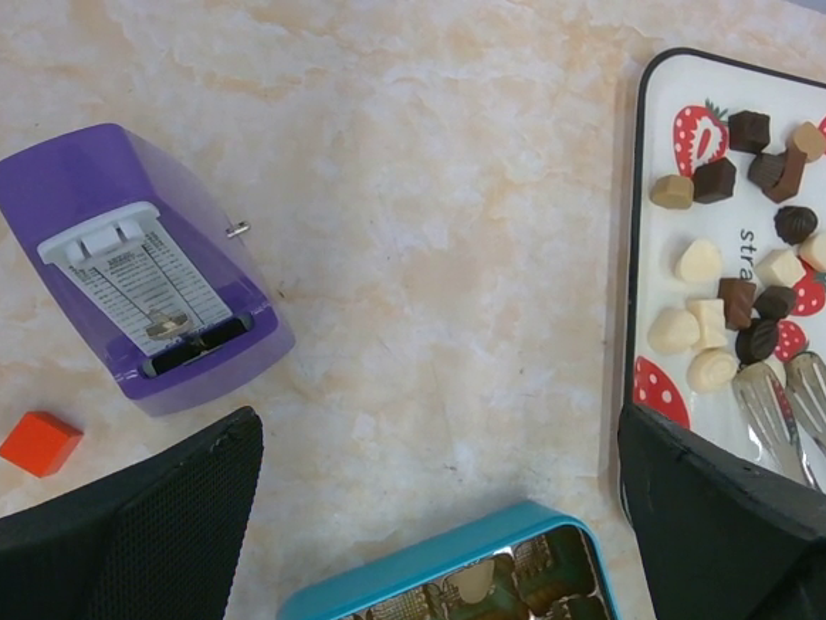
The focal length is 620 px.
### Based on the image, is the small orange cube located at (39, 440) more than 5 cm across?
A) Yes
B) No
B)

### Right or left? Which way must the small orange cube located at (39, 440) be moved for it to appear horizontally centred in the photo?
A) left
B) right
B)

